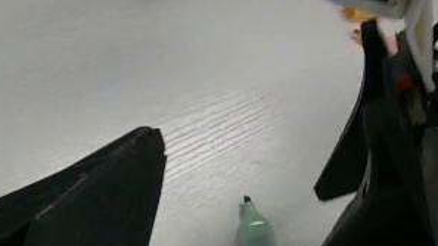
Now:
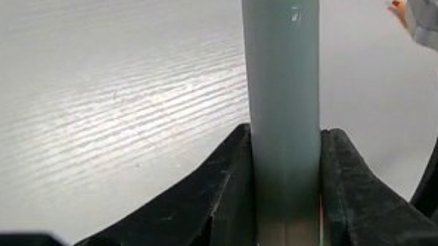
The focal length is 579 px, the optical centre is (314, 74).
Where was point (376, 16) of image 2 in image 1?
[340, 44]
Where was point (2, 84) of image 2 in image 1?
out of view
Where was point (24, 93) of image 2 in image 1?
[3, 153]
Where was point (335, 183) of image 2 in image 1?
on the gripper
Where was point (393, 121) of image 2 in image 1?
hidden
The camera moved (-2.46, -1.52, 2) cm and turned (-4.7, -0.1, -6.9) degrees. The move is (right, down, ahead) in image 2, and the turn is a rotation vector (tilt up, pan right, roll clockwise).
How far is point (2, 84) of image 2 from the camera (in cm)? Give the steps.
Match in image 1: out of view, so can't triangulate
Estimated depth ≈ 34.4 cm
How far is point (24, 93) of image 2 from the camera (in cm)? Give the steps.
Match in image 1: (3, 153)
Lens distortion: small
Corrected for the turn = (3, 153) rotated by (4.7, 0.1, 6.9) degrees = (2, 68)
Parallax in y = 68 - 93 = -25 px
Pixels from centre = 68 - 74 = -6 px
Depth = (focal length · move down - pixels from centre · move ahead) / parallax = (579 · (-1.52) - (-6) · 2) / (-25) = (-880.08 - (-12)) / (-25) = -868.08 / (-25) = 34.7 cm
